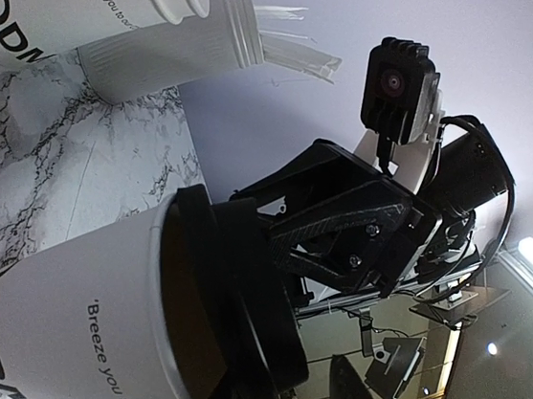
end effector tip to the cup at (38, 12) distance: 0.191 m.
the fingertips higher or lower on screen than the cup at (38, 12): Lower.
